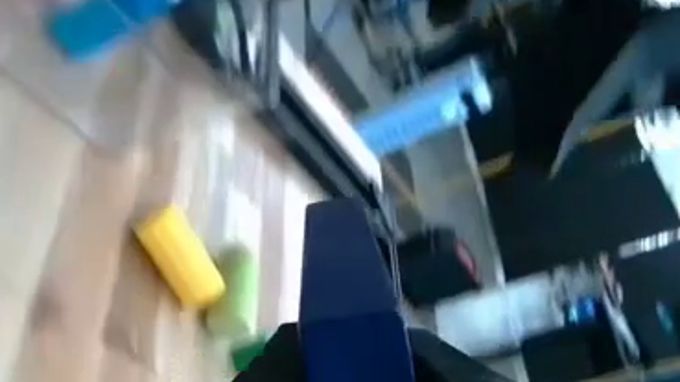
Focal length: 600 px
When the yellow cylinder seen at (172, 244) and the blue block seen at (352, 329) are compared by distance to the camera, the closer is the blue block.
